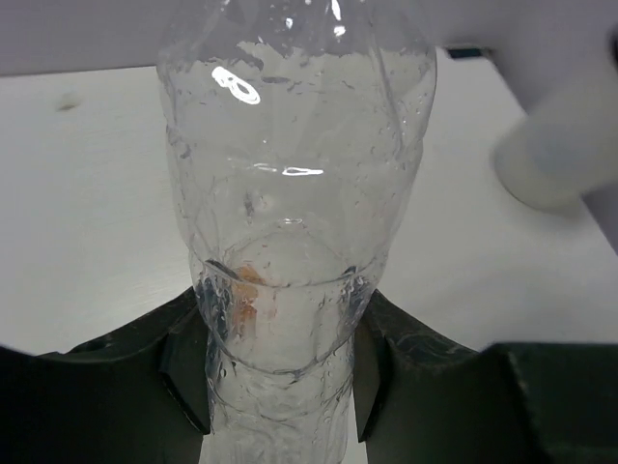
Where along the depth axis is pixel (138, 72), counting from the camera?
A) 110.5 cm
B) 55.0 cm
B)
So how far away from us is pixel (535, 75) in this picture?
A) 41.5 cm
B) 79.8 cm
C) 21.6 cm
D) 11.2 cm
B)
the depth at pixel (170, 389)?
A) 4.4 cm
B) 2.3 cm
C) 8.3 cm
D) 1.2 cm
C)
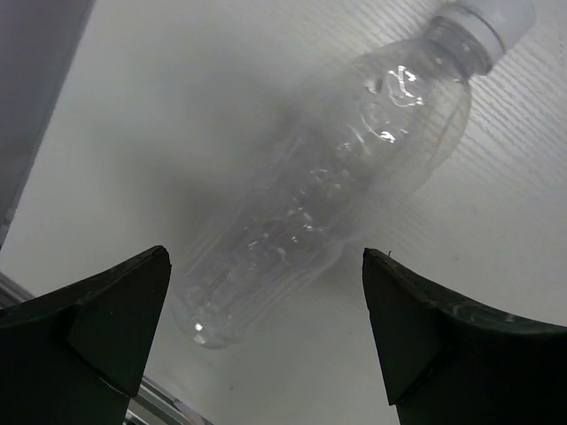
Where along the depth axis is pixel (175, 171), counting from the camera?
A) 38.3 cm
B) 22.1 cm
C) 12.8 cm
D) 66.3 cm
B)
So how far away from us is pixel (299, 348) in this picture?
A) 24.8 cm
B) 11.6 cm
A)
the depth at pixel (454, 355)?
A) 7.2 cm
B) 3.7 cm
A)
